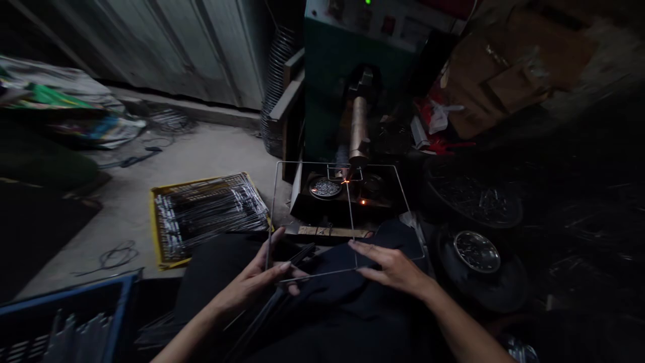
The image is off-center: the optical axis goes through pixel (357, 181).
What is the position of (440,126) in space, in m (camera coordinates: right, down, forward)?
(0.354, -0.310, 0.672)

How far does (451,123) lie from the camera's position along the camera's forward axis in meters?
0.909

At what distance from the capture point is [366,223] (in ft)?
3.566

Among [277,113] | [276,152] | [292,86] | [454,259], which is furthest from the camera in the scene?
[276,152]

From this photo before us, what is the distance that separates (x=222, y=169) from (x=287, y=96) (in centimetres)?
110.4

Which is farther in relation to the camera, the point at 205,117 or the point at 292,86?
the point at 205,117

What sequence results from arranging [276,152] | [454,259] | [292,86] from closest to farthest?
[292,86]
[454,259]
[276,152]

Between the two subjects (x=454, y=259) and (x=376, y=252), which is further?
(x=454, y=259)

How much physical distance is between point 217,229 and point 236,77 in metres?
1.213

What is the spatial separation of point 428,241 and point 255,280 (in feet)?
2.116

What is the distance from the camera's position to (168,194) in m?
0.735

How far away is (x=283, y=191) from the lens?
3.476 feet

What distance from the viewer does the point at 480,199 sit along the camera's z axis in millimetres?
700

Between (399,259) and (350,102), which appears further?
(350,102)

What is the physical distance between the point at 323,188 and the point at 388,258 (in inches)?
25.42

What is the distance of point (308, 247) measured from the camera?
53.6cm

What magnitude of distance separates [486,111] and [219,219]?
1.696m

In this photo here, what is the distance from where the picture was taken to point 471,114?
2.909 feet

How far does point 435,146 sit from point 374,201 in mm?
528

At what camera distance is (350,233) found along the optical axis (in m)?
0.892

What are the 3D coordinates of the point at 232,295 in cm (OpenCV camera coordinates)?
(-18.6, 22.5, 23.5)

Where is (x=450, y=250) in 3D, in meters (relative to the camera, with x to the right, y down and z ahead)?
(0.400, 0.394, 0.679)

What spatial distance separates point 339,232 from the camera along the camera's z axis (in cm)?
88.4
